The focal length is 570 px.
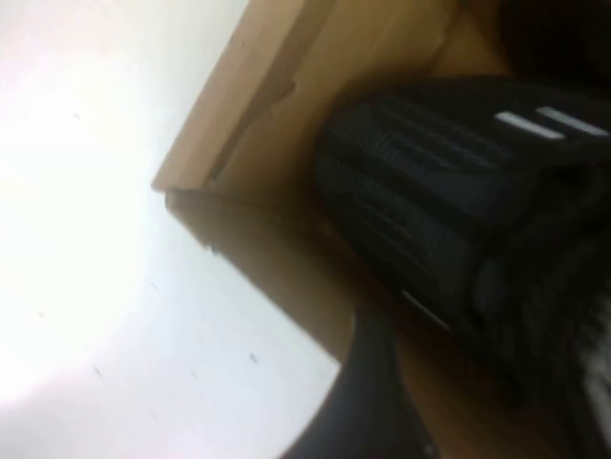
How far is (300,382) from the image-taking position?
329 mm

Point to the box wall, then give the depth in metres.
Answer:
[278,96], 0.229 metres

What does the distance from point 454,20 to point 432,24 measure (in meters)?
0.014

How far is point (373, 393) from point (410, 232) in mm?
140

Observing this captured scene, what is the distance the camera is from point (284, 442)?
0.330 meters

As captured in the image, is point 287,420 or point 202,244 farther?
point 287,420

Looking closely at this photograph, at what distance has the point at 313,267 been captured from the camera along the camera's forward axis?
256 millimetres

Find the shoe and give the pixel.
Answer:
(449, 183)

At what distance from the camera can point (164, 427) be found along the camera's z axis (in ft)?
1.232

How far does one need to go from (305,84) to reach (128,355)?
0.817 ft

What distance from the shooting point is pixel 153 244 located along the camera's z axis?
1.319 ft

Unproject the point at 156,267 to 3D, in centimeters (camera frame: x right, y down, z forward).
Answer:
(-9.8, 2.2, 39.8)

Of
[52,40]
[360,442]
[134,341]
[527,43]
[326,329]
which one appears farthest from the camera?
[52,40]

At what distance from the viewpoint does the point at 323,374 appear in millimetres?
322

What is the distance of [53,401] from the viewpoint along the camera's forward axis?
1.419ft

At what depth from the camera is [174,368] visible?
37.8 cm

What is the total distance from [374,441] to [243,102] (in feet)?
0.563

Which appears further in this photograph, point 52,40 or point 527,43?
point 52,40

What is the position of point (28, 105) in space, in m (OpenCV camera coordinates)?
(-0.233, -0.113, 0.501)
